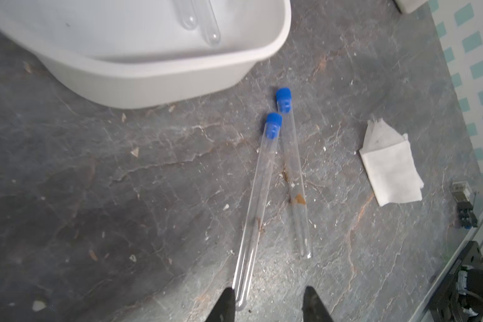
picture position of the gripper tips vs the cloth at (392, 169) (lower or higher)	lower
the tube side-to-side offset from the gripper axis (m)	0.009 left
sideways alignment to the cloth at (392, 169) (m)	0.160 right
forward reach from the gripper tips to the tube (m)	0.093
